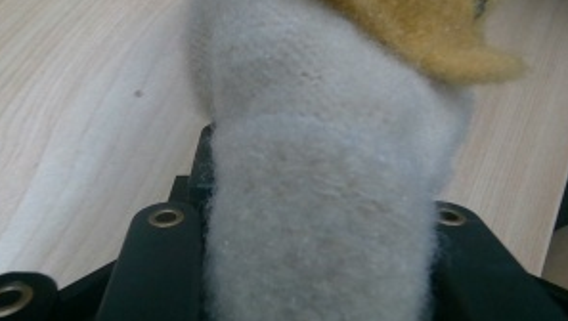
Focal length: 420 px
| measured depth of the point at 425,182 (cm) | 7.8 |
| foreground pick, the point at 463,157 vs the point at 438,130 | point at 438,130 |
| estimated depth of the point at 295,239 (cm) | 6.7 |
| the point at 549,48 distance to camera (cm) | 29.5 |
| the point at 555,98 distance to camera (cm) | 27.9 |
| range the point at 463,157 to the point at 282,169 (cm) | 20.6 |
| the point at 282,169 range from camera (cm) | 7.0 |
